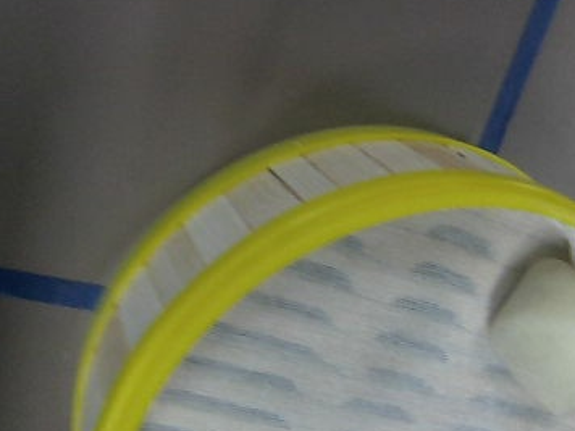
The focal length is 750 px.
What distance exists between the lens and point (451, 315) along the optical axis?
0.916 feet

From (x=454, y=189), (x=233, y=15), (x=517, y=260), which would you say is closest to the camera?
(x=454, y=189)

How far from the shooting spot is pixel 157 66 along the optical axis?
0.806ft

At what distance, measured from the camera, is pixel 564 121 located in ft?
0.998

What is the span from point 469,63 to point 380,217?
0.096 m

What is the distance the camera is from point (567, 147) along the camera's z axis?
309 millimetres

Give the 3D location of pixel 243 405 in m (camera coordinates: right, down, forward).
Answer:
(-0.016, 0.067, 0.264)

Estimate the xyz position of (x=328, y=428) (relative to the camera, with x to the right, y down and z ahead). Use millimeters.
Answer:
(15, 79, 278)

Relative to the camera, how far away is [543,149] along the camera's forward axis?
30.5 cm

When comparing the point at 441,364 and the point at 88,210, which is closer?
the point at 88,210

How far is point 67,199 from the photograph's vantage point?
25.1cm

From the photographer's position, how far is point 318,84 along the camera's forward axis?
266 millimetres

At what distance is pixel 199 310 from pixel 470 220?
0.363 ft

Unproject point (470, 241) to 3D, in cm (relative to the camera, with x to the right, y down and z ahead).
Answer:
(6.5, 0.9, 26.9)

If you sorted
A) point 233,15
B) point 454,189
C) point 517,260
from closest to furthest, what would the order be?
1. point 454,189
2. point 233,15
3. point 517,260

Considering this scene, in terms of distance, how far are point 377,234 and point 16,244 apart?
4.83 inches

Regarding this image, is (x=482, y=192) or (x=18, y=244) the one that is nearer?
(x=482, y=192)

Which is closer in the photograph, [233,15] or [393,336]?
[233,15]

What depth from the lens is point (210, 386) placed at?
0.258 m

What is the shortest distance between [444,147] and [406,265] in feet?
0.144

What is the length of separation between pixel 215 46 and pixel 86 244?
0.081 metres

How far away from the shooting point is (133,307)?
234 mm
